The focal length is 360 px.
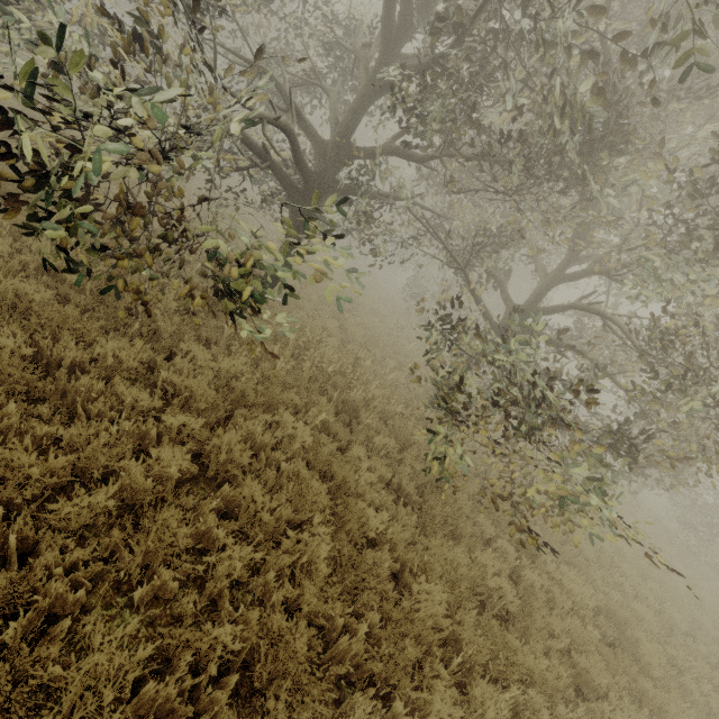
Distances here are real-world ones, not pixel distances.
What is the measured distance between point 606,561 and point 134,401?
10572mm

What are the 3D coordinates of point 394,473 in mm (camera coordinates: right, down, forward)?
(669, 2156, 6797)

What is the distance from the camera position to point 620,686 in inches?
218

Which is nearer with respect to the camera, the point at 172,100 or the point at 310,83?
the point at 172,100

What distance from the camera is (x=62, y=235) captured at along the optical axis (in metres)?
2.89

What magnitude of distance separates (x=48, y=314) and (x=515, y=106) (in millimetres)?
6869

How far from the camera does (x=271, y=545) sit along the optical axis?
402 centimetres

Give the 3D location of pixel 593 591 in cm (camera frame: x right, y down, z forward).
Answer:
(500, 495, 767)

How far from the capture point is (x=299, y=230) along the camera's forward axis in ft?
26.5

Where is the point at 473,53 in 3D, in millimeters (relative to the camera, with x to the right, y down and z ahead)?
(1925, -5169, 6070)

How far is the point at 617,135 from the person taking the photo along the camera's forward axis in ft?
17.7

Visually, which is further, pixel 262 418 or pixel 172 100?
pixel 262 418

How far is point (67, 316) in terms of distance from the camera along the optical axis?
4.45 m

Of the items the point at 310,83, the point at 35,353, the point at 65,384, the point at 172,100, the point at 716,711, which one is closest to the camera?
the point at 172,100

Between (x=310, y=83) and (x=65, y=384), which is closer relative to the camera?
(x=65, y=384)

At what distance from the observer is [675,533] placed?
15656 millimetres

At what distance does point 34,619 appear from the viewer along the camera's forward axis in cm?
247

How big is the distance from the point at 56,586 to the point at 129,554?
61 cm

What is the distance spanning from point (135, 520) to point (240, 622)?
1.42 m

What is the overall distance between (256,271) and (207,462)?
2425mm

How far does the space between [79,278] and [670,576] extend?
16487 millimetres

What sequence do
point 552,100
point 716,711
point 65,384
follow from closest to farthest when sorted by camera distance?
point 65,384
point 552,100
point 716,711

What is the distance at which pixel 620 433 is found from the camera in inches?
231
